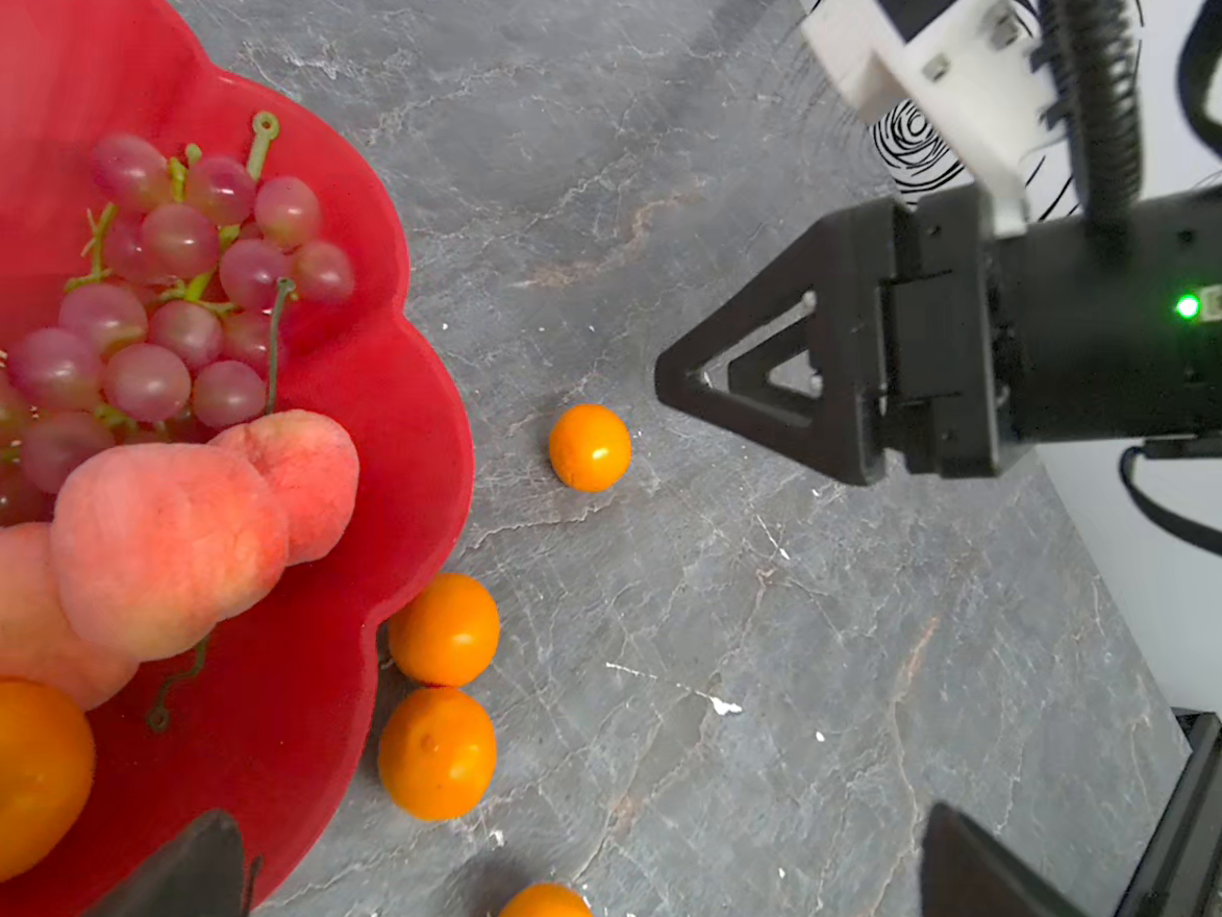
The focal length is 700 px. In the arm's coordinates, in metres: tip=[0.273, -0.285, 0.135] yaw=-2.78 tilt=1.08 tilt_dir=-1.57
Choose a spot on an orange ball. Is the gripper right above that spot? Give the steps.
Orange ball: at (435, 750)
Going straight down, the gripper lands at: (316, 853)
Gap right in the picture ~ 0.020 m
Gap up in the picture ~ 0.021 m
Picture right, in the arm's axes = (cos(yaw), sin(yaw)) = (cos(-2.78), sin(-2.78)) = (-0.935, -0.354)
Picture up, in the arm's axes = (-sin(yaw), cos(yaw)) = (0.354, -0.935)
Move = gap right * picture right + gap up * picture up = 0.020 * (-0.935, -0.354) + 0.021 * (0.354, -0.935) = (-0.011, -0.027) m
Target = tip + move = (0.273, -0.285) + (-0.011, -0.027) = (0.262, -0.312) m
Length of the move = sqrt((-0.011)**2 + (-0.027)**2) = 0.029 m
Lined up (within 0.02 m)? 0.029 >= 0.02, so no
